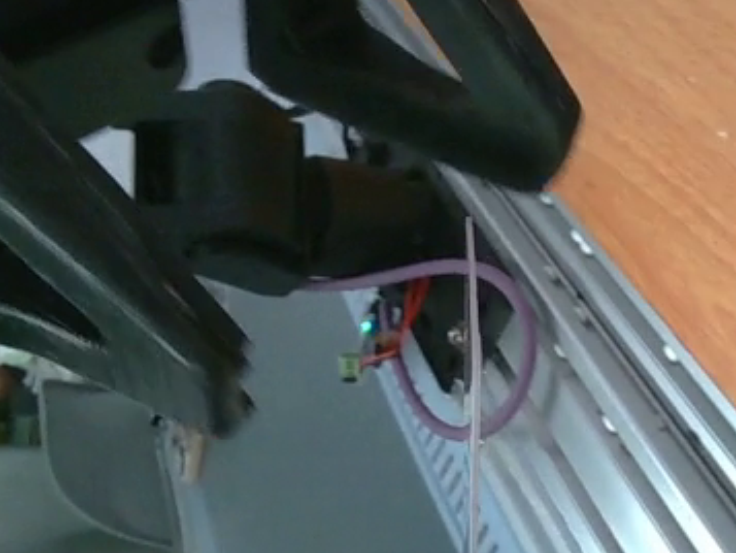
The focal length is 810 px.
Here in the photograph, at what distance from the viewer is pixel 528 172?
0.386 feet

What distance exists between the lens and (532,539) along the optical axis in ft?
1.124

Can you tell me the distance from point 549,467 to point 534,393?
0.113 ft

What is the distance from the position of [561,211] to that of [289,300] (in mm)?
309

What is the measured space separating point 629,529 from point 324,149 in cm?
36.3

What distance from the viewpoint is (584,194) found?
13.38 inches

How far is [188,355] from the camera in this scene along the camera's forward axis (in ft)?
0.257

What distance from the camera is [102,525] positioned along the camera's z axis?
0.908 meters

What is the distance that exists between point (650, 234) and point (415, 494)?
20.8 cm

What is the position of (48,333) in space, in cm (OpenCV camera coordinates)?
(-3.6, 0.7, 9.8)

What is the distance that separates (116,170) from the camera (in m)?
0.367

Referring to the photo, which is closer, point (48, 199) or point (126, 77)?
point (48, 199)

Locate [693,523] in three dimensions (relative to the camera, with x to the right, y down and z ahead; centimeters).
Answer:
(11.4, 8.6, 26.8)

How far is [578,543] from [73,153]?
0.956 feet

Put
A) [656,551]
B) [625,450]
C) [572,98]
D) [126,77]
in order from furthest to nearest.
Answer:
[625,450] > [656,551] > [126,77] > [572,98]

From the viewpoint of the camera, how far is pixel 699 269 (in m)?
0.279

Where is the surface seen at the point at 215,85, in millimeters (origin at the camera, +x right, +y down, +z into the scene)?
(-67, -84, 381)

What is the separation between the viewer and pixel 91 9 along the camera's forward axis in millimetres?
141

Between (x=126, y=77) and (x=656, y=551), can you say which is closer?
(x=126, y=77)

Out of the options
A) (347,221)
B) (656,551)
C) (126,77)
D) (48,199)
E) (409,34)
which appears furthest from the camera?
(409,34)

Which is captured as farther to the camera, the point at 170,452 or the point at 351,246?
the point at 170,452

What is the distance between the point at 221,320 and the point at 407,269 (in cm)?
31.5

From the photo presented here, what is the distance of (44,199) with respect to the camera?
0.079 metres
